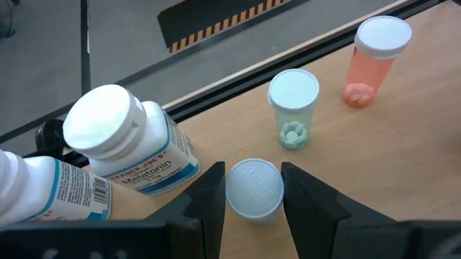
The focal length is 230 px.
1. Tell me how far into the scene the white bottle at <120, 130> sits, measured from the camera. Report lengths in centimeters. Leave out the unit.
11.1
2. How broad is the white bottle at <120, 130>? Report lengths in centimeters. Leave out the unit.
5.1
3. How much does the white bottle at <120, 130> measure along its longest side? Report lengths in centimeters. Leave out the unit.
8.3
